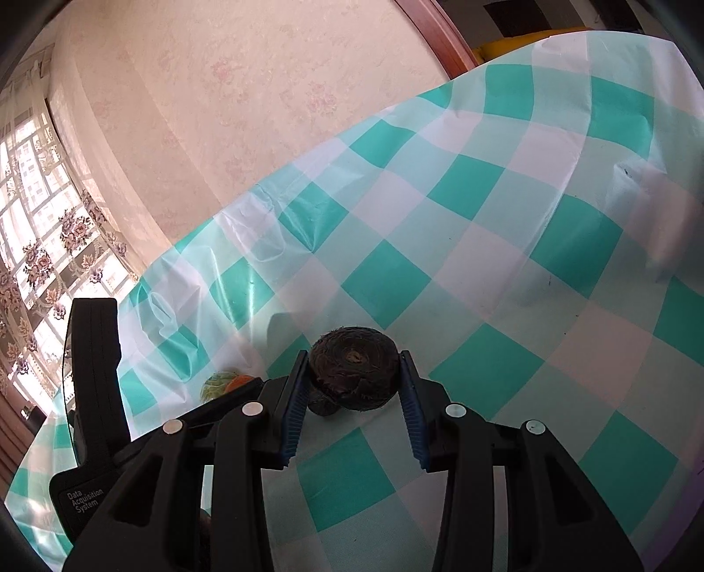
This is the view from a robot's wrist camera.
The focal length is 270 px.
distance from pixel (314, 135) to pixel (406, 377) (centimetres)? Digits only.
61.6
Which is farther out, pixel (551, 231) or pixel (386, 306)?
pixel (386, 306)
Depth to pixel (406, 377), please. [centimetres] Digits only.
9.8
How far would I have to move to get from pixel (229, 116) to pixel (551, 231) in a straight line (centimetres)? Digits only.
77.4
